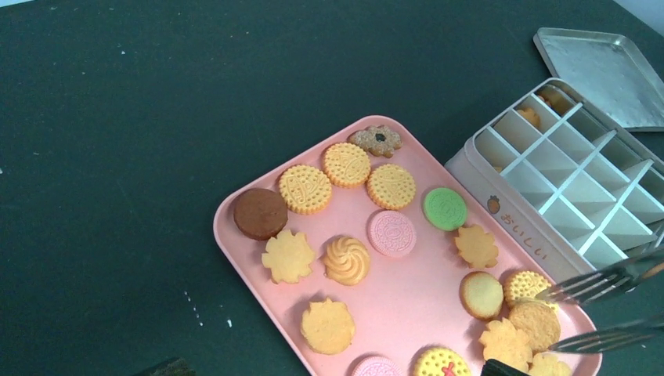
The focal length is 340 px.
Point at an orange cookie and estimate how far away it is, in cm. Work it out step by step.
Position in the image: (305, 186)
Opposite edges: (279, 189), (331, 189)
Apparent span = 331 − 279 = 52 px
Physical span ≈ 4.6 cm
Distance from the camera = focal length × physical span ÷ apparent span = 340 × 4.6 ÷ 52 = 30.1 cm
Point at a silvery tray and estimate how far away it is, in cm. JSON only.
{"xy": [598, 60], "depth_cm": 51.2}
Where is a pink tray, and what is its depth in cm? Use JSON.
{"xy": [411, 317], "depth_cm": 28.2}
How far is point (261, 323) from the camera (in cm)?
26.1
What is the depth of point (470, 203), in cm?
33.8
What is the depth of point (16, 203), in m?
0.266
